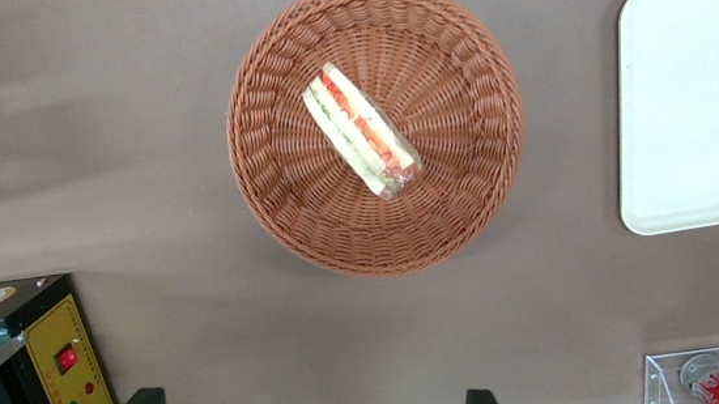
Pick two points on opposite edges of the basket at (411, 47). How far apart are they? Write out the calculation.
Physical size ≈ 28.9 cm
Edges: (228, 127), (522, 127)
Apparent size = 522 - 228 = 294 px
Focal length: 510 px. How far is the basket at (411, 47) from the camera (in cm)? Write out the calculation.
Depth = focal length * physical size / apparent size = 510 * 28.9 / 294 = 50.1 cm
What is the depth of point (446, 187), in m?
0.560
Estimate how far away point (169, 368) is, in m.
0.670
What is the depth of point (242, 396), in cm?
68.2
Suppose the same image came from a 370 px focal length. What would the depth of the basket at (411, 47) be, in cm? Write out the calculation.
Depth = focal length * physical size / apparent size = 370 * 28.9 / 294 = 36.4 cm
